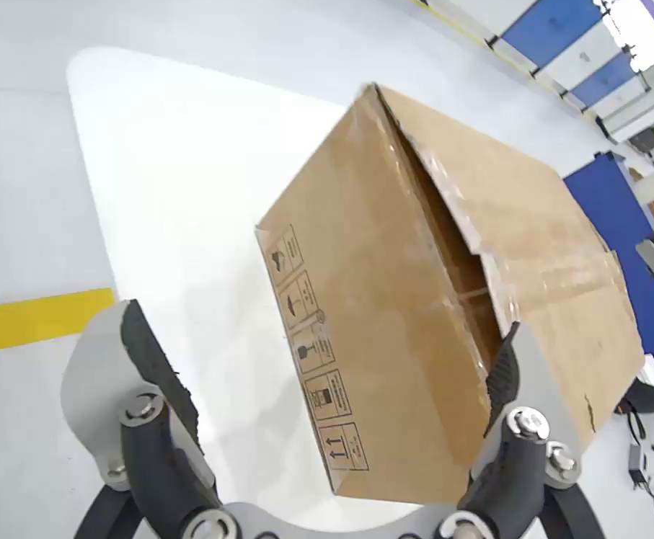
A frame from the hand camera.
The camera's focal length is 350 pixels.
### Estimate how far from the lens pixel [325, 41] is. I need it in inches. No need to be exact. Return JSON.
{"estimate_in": 79}

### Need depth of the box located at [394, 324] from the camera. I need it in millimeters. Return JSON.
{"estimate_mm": 192}

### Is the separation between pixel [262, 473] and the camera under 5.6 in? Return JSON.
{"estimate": false}

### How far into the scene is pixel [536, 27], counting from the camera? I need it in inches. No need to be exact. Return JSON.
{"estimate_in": 169}

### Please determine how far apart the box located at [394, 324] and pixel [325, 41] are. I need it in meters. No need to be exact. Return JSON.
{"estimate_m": 2.23}

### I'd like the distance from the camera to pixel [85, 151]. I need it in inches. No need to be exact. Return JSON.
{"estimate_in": 10}

